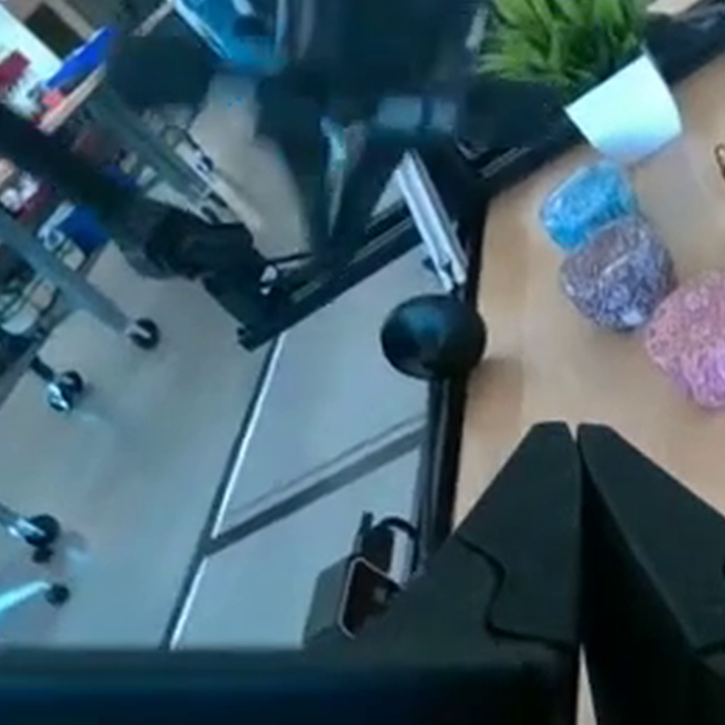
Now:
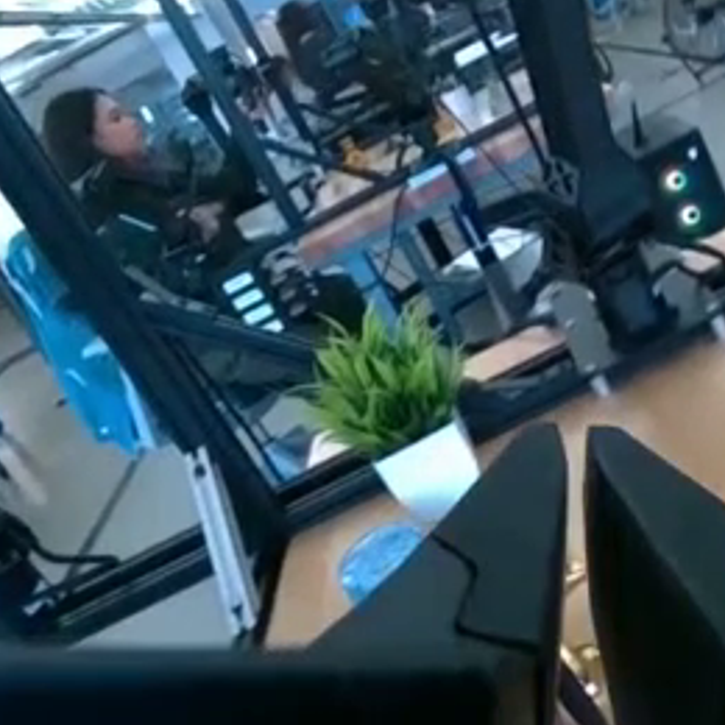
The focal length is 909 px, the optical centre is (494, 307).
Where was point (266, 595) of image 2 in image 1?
[472, 254]
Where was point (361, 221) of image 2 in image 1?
out of view
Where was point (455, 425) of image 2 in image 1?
[647, 61]
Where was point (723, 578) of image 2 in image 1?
on the gripper
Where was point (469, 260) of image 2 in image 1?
out of view
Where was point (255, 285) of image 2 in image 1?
out of view
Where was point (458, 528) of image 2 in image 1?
on the gripper
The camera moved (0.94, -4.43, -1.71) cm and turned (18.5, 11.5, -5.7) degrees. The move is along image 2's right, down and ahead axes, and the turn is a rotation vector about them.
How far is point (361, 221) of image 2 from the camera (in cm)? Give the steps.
In image 1: out of view, so can't triangulate
Depth by eye ≈ 197.4 cm
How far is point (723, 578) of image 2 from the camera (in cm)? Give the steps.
In image 1: it moves with the camera, so can't triangulate
Depth by eye ≈ 6.9 cm
